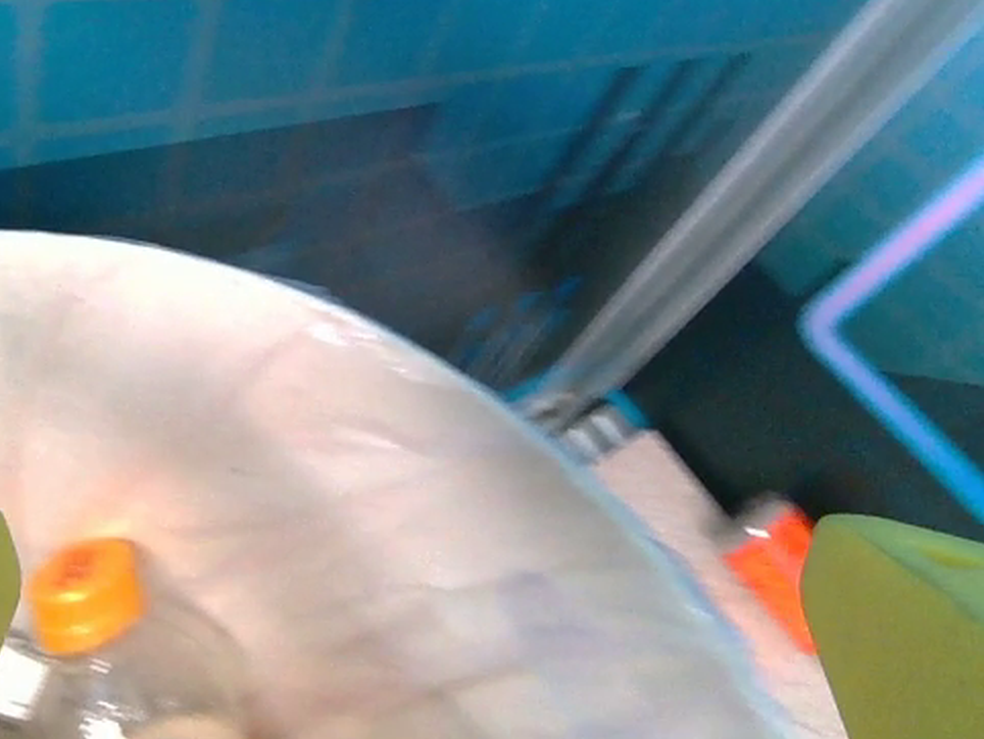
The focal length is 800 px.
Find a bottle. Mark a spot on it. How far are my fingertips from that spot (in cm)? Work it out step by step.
Where the fingertips would meet: pixel (406, 554), depth: about 9.3 cm
Bottle: pixel (148, 676), depth: about 24.0 cm
Ahead = object depth - fingertip depth = 24.0 - 9.3 = 14.7 cm
Right of the fingertips: about -7.7 cm
Down from the fingertips: about 9.2 cm
Straight-line distance = sqrt(ahead^2 + right^2 + down^2) = sqrt(14.7^2 + (-7.7)^2 + 9.2^2) = 19.0 cm
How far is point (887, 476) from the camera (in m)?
0.496
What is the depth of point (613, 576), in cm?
16.9
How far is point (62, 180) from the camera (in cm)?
18.5
